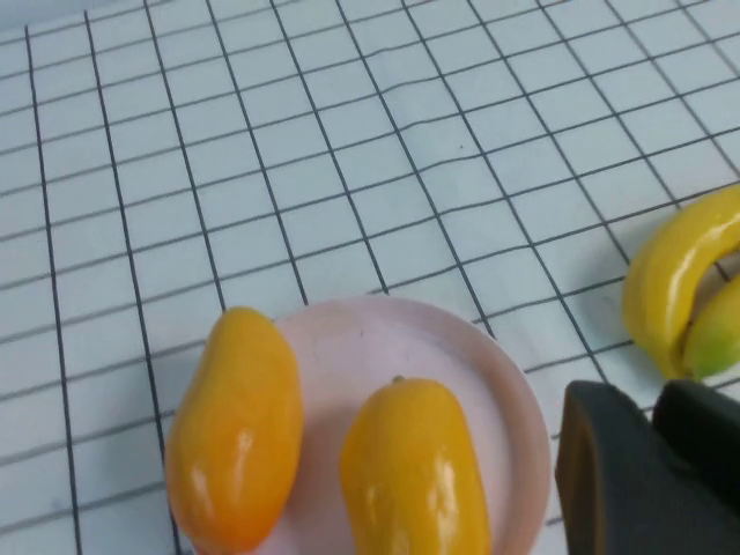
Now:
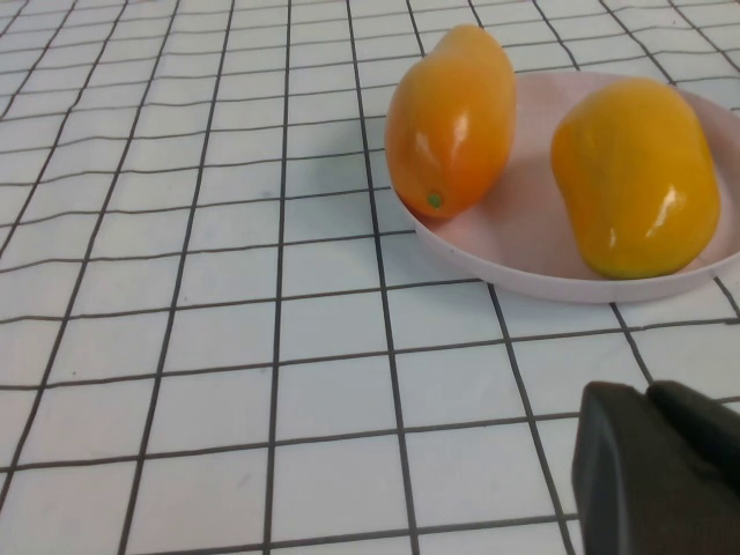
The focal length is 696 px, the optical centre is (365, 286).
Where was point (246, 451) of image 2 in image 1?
out of view
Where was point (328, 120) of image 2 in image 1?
[111, 366]
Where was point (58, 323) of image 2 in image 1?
out of view
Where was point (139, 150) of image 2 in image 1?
out of view
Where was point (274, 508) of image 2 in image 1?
out of view
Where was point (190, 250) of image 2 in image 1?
out of view
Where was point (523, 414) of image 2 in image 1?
out of view
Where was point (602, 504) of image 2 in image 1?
on the gripper
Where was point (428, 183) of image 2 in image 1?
out of view
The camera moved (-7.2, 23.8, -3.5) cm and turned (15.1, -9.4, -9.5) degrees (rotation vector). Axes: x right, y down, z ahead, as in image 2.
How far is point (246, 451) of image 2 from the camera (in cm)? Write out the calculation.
Same point in image 1: out of view, so can't triangulate
Estimated depth: about 26.0 cm
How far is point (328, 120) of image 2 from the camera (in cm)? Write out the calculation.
Same point in image 1: (111, 366)
Lens distortion: small
Corrected for the turn = (111, 366) rotated by (-15.1, 9.4, 9.5) degrees = (198, 518)
Shift in y = 518 - 120 = 398 px
Pixels from centre = 518 - 286 = 232 px
Depth = (focal length * move down - pixels from centre * move ahead) / shift = (696 * 23.8 - 232 * (-3.5)) / 398 = (16564.8 - (-812)) / 398 = 17376.8 / 398 = 43.7 cm
